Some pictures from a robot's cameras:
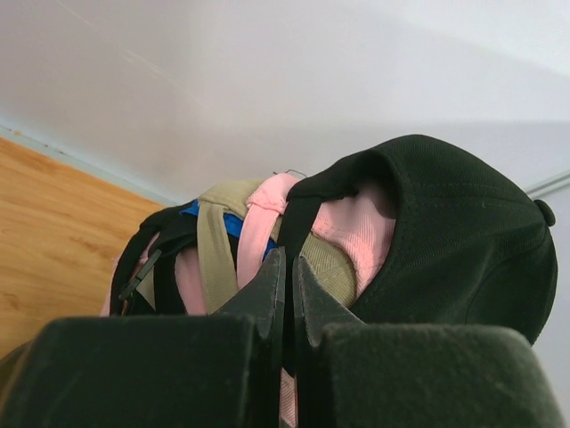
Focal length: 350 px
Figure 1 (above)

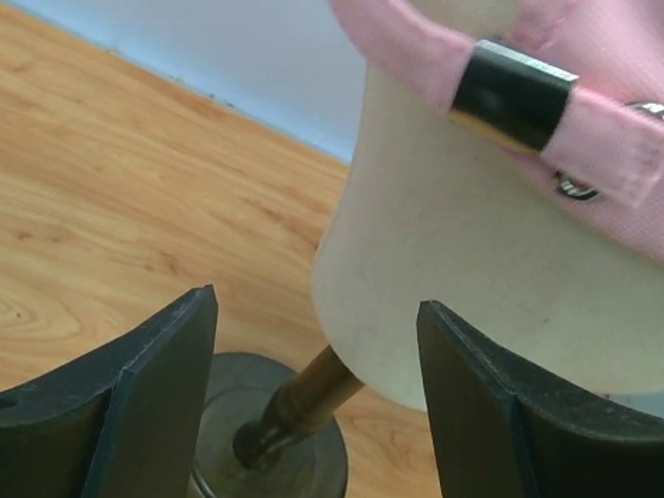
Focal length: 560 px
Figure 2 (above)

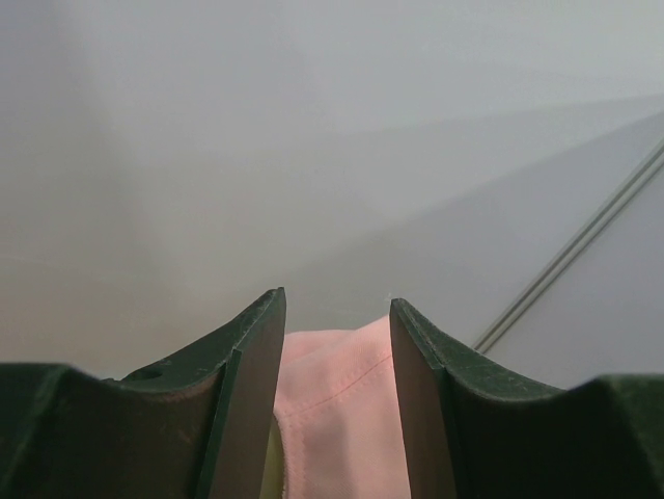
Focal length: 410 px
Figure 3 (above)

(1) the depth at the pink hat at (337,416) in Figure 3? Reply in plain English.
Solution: The camera depth at the pink hat at (337,416) in Figure 3 is 0.187 m.
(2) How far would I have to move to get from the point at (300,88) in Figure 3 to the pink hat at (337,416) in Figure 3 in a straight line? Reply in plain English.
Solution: The Euclidean distance from the point at (300,88) in Figure 3 to the pink hat at (337,416) in Figure 3 measures 0.420 m.
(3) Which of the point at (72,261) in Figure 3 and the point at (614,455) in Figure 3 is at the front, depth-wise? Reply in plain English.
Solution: Of the point at (72,261) in Figure 3 and the point at (614,455) in Figure 3, the camera is closer to the point at (614,455) in Figure 3.
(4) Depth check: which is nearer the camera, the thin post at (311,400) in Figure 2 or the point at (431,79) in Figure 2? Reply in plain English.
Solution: Between the thin post at (311,400) in Figure 2 and the point at (431,79) in Figure 2, the one more in the foreground is the point at (431,79) in Figure 2.
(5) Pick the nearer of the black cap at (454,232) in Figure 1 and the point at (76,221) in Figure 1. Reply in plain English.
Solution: Depth-wise, of the black cap at (454,232) in Figure 1 and the point at (76,221) in Figure 1, the nearer is the black cap at (454,232) in Figure 1.
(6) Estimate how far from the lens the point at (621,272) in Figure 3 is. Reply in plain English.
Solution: Relative to the camera, the point at (621,272) in Figure 3 sits at a depth of 0.821 m.
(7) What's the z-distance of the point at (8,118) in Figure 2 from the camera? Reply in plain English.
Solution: The distance from the camera to the point at (8,118) in Figure 2 is 0.474 m.
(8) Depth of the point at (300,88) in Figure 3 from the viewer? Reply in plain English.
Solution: The camera sees the point at (300,88) in Figure 3 at a depth of 0.499 m.
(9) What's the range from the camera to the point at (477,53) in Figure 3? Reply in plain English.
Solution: The point at (477,53) in Figure 3 sits 0.554 m from the camera.
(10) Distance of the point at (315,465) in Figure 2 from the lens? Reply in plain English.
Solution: From where the picture was taken, the point at (315,465) in Figure 2 is about 0.396 m away.
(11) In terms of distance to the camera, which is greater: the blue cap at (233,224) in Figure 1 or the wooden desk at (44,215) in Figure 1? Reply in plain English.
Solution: Of the pair the blue cap at (233,224) in Figure 1 and the wooden desk at (44,215) in Figure 1, the one farther out is the wooden desk.
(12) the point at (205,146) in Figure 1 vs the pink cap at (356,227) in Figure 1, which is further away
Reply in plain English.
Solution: Ranking the point at (205,146) in Figure 1 and the pink cap at (356,227) in Figure 1 by depth, the farther comes out as the point at (205,146) in Figure 1.
